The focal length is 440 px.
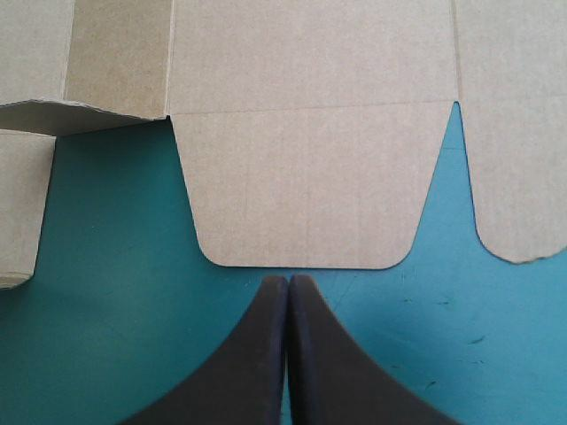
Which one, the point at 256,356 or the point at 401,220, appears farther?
the point at 401,220

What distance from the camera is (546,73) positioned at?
9.94 inches

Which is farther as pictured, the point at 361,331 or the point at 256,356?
the point at 361,331

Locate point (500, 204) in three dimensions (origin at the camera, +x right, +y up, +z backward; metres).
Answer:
(0.118, -0.007, -0.239)

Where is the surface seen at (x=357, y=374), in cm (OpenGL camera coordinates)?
(1.3, -3.1, -7.4)

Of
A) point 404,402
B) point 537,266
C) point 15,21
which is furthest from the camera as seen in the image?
point 15,21

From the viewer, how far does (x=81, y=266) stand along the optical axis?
0.944ft

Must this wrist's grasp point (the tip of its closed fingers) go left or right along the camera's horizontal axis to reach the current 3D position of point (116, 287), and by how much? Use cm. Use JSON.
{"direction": "left", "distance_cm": 10.6}

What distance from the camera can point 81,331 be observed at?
0.908 ft

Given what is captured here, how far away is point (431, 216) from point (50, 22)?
0.314 meters

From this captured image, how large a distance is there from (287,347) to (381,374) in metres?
0.034

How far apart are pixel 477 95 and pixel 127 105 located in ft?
0.746

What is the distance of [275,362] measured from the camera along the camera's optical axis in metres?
0.078

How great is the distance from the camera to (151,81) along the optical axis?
30.7cm

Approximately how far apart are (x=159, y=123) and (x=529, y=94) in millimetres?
230

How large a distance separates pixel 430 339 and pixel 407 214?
67 millimetres

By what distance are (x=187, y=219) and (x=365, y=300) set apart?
120 millimetres

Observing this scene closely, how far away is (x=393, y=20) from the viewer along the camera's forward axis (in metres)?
0.283

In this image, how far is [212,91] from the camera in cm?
29.7

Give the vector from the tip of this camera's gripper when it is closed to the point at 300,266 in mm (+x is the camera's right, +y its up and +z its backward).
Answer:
(9, -11, -131)

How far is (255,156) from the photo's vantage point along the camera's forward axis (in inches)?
10.95

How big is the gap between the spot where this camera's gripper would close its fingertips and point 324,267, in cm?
13.2

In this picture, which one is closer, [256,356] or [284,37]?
[256,356]

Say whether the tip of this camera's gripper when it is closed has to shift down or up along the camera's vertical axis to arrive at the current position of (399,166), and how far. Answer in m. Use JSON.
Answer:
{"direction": "up", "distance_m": 0.047}

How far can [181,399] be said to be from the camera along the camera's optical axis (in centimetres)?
6.5

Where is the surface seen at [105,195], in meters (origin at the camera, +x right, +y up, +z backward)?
(-0.119, -0.002, -0.297)

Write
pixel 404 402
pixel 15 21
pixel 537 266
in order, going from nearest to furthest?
pixel 404 402 < pixel 537 266 < pixel 15 21
